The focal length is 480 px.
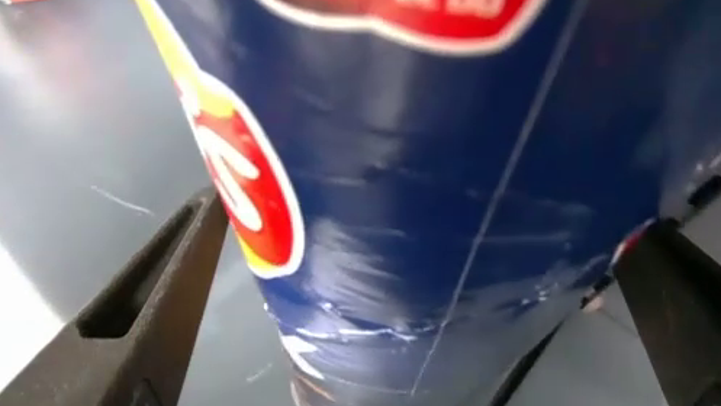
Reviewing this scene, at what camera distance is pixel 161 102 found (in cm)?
28.6

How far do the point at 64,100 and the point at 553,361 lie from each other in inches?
11.80

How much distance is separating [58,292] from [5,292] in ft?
0.075

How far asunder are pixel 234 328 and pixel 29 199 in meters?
0.130

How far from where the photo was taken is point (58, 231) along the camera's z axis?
0.234 metres

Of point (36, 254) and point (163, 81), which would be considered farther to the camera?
point (163, 81)

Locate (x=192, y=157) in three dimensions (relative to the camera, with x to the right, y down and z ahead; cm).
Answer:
(-9.0, -2.4, 26.2)

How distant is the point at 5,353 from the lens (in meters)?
0.200

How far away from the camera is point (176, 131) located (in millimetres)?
273

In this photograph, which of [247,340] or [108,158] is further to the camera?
[108,158]

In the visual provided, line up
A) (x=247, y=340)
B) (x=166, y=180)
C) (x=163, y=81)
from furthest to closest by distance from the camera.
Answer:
(x=163, y=81), (x=166, y=180), (x=247, y=340)

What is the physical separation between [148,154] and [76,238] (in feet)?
0.187

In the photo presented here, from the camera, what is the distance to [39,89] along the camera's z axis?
0.950ft

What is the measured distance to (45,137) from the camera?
26.9 cm

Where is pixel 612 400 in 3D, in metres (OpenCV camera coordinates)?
(0.111, 0.087, 0.203)

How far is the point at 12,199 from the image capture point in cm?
24.4

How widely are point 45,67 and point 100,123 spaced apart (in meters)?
0.066

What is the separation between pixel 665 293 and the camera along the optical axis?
3.55 inches

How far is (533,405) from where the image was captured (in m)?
0.203

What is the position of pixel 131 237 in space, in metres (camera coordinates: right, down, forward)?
(-0.109, 0.016, 0.232)

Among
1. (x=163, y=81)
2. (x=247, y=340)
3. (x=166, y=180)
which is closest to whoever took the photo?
(x=247, y=340)

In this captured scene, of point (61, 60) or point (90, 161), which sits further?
point (61, 60)

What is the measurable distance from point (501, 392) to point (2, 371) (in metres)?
0.206
